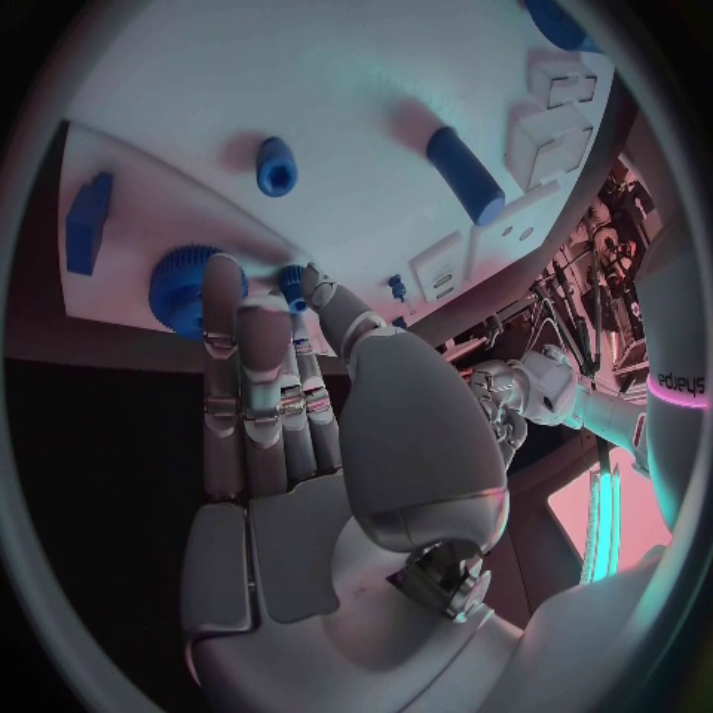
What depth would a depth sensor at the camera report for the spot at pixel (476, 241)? 0.158 metres.
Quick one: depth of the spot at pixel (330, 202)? 0.083 metres.
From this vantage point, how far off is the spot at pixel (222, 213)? 0.072 metres.
